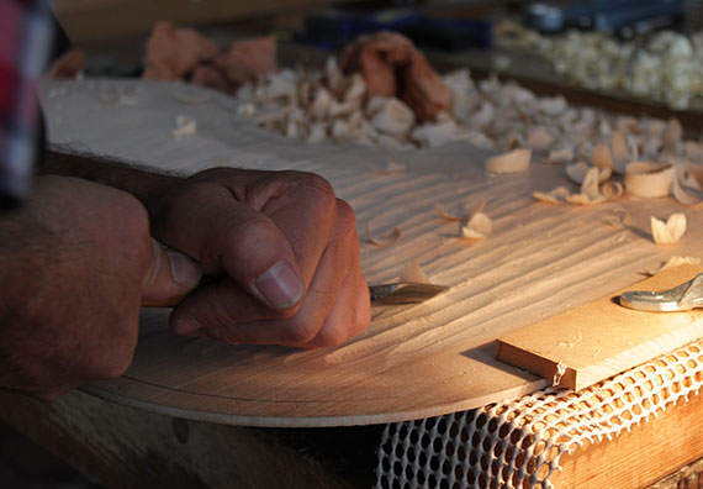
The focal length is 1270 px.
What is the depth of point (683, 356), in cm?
51.9
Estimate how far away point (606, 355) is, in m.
0.49
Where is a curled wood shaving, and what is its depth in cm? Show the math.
Position in the image: (509, 162)
Opposite edges: (486, 167), (530, 157)
Size in pixels = sqrt((530 - 486)^2 + (167 - 157)^2) = 45 px
True size ≈ 2.6 cm
Depth = focal length * true size / size in pixels = 1270 * 2.6 / 45 = 73.4 cm
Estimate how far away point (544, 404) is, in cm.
48.9
